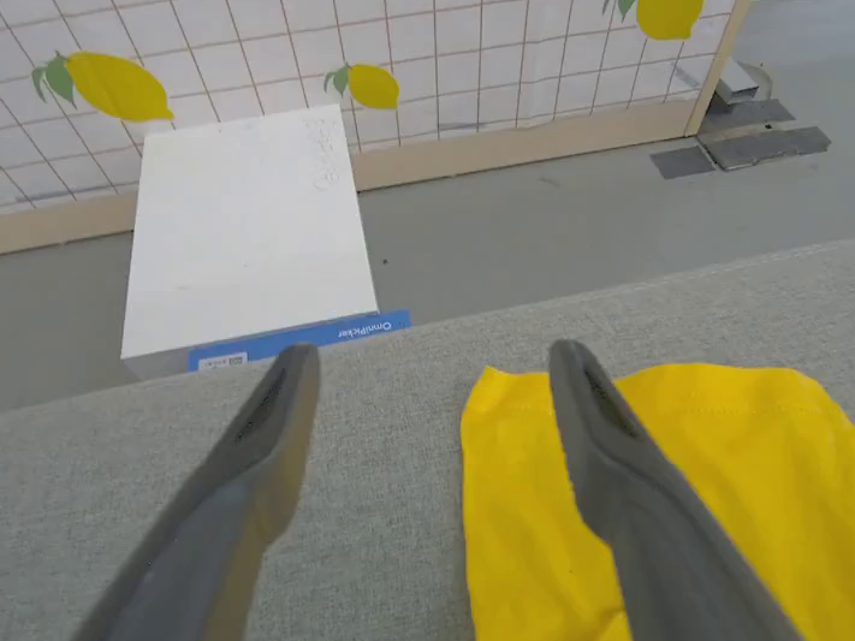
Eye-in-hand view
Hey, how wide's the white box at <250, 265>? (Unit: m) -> 0.220
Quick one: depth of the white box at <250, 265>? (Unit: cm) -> 54.9
